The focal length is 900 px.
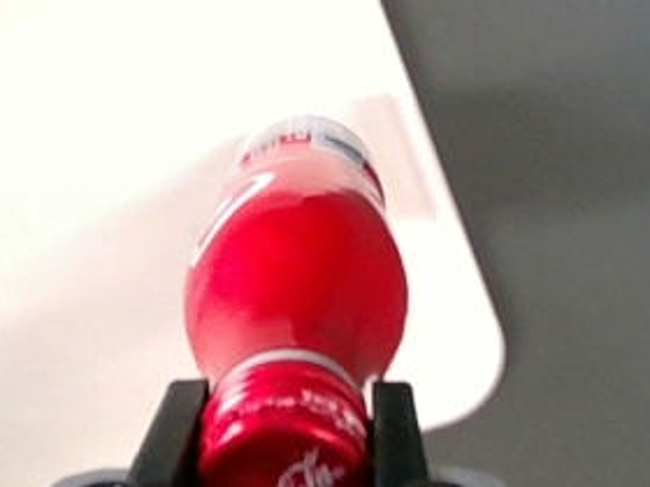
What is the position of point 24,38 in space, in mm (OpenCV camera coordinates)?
(-113, -77, 330)

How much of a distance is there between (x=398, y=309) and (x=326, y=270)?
2.4 centimetres

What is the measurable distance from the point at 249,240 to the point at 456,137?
0.585 ft

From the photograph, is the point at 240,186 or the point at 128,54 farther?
the point at 128,54

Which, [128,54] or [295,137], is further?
[128,54]

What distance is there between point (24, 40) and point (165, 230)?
91 millimetres

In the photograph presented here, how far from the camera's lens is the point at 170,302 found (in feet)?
1.202

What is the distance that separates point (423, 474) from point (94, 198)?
0.255 meters

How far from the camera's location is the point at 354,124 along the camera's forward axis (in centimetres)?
33.6

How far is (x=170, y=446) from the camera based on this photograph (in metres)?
0.133

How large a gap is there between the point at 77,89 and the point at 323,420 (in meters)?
0.240

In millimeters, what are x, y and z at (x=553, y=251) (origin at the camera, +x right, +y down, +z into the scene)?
(90, 3, 355)

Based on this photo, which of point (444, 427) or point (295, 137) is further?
point (444, 427)

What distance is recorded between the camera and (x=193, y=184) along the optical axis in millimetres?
348

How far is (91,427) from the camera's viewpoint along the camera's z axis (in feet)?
1.270

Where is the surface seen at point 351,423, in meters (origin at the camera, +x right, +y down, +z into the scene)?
(0.004, 0.026, 0.135)

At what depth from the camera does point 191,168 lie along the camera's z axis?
346 mm

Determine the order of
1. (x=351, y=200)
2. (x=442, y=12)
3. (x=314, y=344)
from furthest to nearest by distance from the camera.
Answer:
(x=442, y=12)
(x=351, y=200)
(x=314, y=344)

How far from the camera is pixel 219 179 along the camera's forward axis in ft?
1.139

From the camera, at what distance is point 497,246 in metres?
0.356

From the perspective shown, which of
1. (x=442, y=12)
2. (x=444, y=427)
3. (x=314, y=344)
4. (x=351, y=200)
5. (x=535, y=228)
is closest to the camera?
(x=314, y=344)

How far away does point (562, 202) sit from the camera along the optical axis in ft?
1.141

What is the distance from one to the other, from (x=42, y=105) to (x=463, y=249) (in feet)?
0.563
